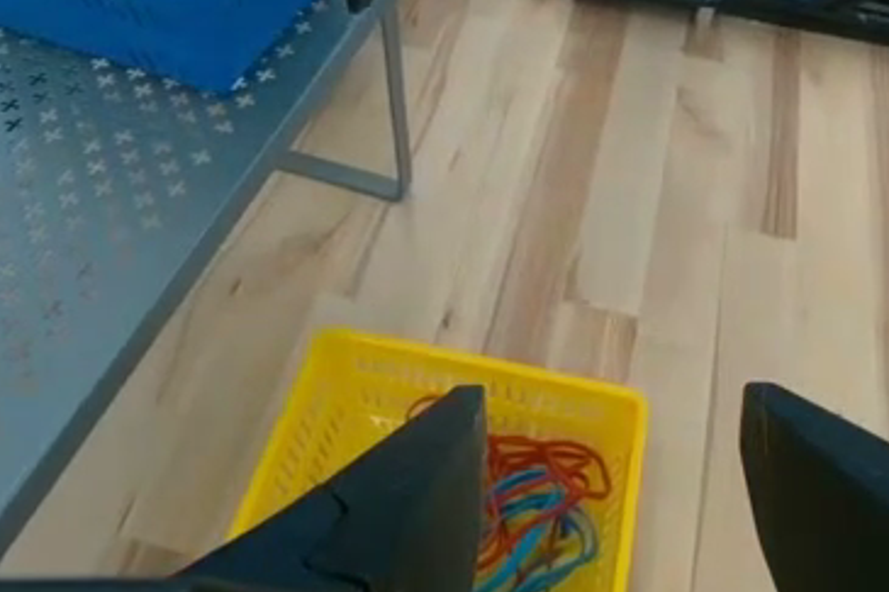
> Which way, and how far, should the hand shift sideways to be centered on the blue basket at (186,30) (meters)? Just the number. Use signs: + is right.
-0.137
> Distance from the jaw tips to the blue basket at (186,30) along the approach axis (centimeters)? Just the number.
18.8
